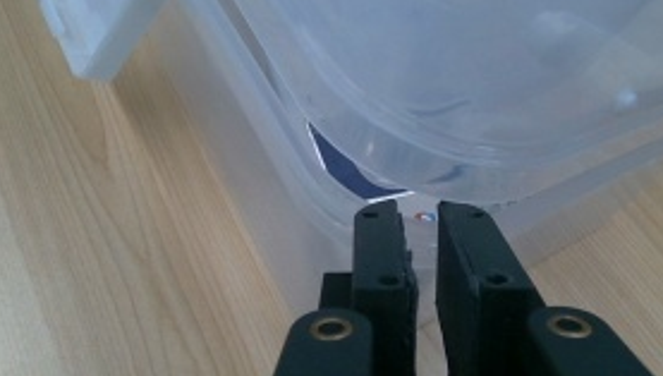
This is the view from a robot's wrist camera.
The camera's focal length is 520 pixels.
(1) How far would I have to move to get from point (x=245, y=276) to the latch at pixel (x=96, y=1) in a straight line (mm)?
Solution: 112 mm
(2) please estimate depth for the latch at pixel (x=96, y=1)
Report lengths in mm.
Solution: 188 mm
(3) Which is closer to the camera if you compare point (x=245, y=276) and point (x=149, y=51)?
Solution: point (x=245, y=276)
